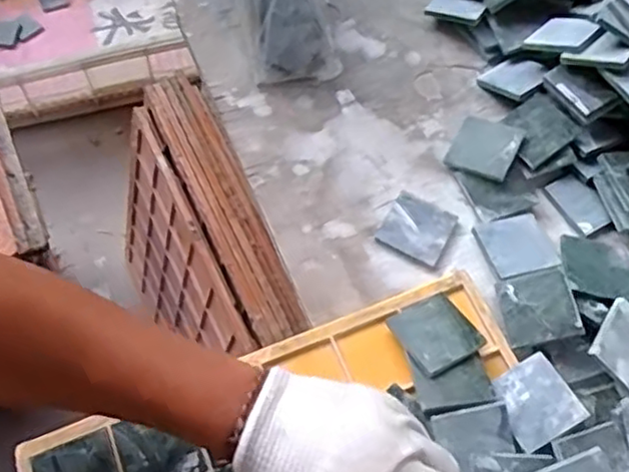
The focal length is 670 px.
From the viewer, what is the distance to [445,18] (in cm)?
59.1

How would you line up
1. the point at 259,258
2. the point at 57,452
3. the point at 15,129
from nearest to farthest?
the point at 57,452
the point at 259,258
the point at 15,129

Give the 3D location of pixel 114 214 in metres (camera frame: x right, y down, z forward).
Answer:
(-0.300, -0.032, 1.003)

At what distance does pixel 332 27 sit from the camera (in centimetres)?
58.0

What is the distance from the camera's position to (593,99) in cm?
52.4

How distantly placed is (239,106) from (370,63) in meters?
0.120

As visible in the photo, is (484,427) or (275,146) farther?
(275,146)

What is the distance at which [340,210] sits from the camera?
0.523 metres

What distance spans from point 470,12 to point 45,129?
707 millimetres

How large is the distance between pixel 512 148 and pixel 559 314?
0.446ft

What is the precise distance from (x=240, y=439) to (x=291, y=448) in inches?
1.08

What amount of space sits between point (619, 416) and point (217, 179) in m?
0.409

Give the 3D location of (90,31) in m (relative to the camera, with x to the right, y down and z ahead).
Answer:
(-0.354, -0.323, 1.041)

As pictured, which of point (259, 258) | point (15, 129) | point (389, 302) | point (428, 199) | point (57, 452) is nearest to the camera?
point (57, 452)

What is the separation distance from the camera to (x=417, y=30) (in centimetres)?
59.6

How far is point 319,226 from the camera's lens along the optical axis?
51.7cm

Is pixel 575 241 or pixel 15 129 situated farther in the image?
pixel 15 129

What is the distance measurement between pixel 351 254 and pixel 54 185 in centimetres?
66.2

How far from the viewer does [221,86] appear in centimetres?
55.7

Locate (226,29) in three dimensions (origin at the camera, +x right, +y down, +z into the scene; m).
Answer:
(-0.077, -0.181, 0.580)

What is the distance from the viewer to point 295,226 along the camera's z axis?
514mm

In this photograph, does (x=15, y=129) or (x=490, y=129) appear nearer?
(x=490, y=129)

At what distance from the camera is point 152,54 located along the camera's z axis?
96.0 cm
